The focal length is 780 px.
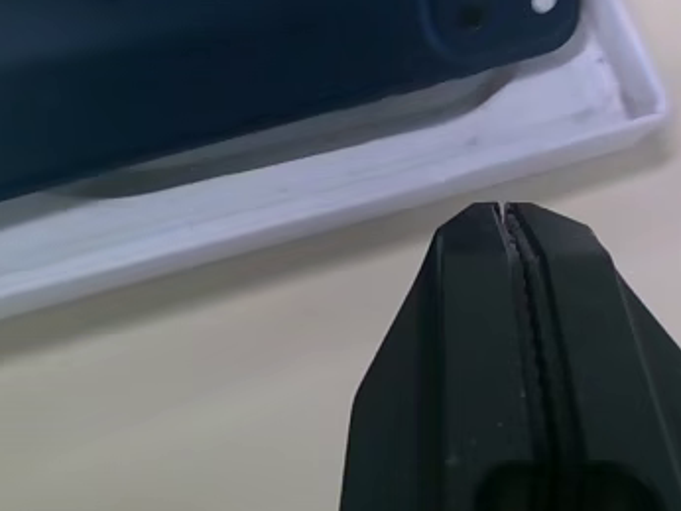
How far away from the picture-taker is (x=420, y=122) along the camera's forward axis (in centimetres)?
17.8

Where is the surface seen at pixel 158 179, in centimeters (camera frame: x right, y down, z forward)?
(-3.7, -1.6, 16.3)

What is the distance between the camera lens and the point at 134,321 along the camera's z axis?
16.5cm

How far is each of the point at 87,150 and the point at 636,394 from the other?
109 mm

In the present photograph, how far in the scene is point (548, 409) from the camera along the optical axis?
6.2 centimetres

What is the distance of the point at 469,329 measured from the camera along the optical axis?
0.220 feet

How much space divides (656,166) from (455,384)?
160 mm

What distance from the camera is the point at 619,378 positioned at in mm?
63

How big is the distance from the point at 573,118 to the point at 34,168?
124 millimetres

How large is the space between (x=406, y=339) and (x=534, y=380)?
1.2 centimetres

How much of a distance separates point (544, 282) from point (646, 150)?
145mm

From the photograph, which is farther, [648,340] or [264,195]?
[264,195]

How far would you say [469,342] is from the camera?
2.59 inches

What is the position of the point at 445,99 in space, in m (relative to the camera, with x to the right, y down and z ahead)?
(0.025, -0.037, 0.180)

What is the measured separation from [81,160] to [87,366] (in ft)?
0.142

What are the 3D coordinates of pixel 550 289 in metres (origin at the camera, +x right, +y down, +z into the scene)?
(0.019, 0.003, 0.071)

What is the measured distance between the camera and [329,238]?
0.176 m

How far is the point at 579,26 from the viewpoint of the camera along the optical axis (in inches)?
7.71

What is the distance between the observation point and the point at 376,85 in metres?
0.159

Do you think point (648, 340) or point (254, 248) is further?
point (254, 248)
